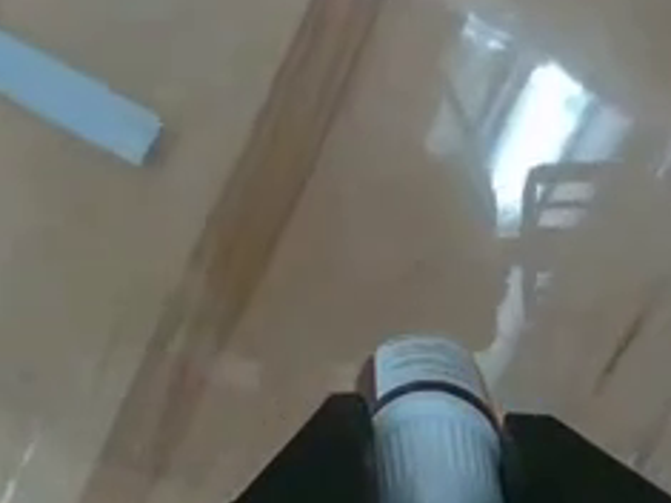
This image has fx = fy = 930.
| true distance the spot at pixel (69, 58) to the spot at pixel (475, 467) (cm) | 9.5 |
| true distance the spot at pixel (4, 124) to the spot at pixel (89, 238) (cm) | 2.3 |
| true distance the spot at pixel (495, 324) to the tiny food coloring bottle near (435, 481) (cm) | 6.9 |
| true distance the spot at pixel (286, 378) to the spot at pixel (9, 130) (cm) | 6.2 |
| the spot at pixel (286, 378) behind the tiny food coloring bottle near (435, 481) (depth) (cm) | 6.7 |
